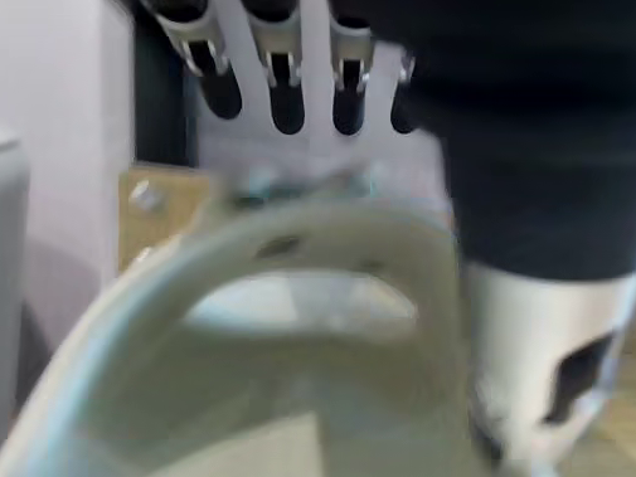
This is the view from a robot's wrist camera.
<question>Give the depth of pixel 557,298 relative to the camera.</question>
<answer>7 cm</answer>
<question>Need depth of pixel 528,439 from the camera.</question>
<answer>8 cm</answer>
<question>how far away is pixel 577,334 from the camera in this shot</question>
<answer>7 cm</answer>
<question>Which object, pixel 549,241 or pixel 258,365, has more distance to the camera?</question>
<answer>pixel 258,365</answer>
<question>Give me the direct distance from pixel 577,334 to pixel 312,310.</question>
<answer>11 cm</answer>
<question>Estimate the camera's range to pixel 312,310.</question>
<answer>16 cm</answer>
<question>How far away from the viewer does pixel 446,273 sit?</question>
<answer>13 cm</answer>
